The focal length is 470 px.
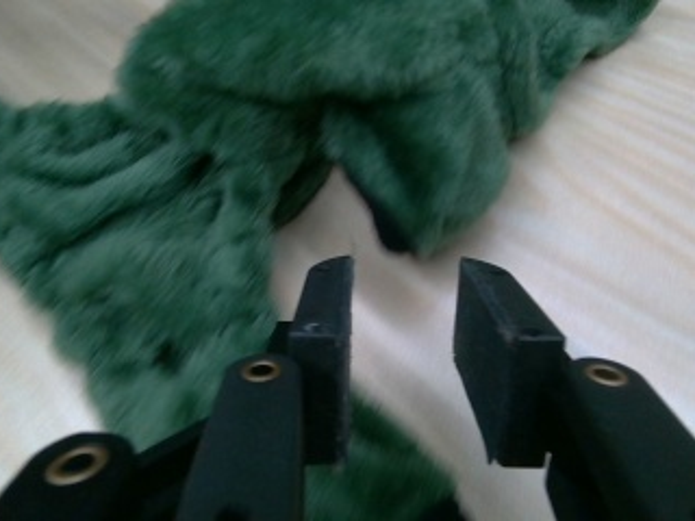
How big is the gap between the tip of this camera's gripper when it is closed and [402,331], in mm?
36

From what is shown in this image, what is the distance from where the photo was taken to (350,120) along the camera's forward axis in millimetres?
135

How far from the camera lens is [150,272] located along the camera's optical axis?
0.385 ft

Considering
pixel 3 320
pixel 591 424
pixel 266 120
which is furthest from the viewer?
pixel 3 320

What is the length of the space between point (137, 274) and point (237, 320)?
1.16 inches

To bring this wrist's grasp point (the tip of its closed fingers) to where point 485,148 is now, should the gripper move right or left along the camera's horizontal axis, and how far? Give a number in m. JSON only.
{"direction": "right", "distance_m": 0.030}

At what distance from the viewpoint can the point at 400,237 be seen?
5.62 inches

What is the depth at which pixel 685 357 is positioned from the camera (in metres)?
0.131

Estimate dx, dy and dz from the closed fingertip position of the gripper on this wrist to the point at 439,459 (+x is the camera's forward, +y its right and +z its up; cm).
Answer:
(1.5, 1.4, -4.7)

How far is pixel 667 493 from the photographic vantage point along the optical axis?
46 mm

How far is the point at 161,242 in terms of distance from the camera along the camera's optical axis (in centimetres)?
12.5

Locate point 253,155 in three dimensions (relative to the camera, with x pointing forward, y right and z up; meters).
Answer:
(0.142, -0.028, 0.032)

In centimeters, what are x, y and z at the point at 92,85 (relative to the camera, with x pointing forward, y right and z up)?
(21.5, -11.5, 7.9)

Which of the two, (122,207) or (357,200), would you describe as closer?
(122,207)

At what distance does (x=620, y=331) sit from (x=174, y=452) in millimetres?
127

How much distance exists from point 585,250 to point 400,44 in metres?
0.086

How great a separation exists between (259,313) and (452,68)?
0.278 feet

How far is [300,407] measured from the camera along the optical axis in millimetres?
60

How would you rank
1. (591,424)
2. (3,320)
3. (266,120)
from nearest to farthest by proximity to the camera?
(591,424), (266,120), (3,320)

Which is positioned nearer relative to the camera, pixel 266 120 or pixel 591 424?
pixel 591 424

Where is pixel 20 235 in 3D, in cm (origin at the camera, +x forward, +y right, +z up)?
(14.8, -10.2, 0.8)

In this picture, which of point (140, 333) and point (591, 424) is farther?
point (140, 333)

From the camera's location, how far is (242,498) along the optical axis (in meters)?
0.047

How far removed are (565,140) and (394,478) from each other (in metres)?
0.137

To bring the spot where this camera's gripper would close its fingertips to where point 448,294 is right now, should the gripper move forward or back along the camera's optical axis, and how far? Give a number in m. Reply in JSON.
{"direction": "forward", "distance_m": 0.036}

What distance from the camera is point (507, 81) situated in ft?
0.510

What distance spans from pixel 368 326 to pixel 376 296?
1.1cm
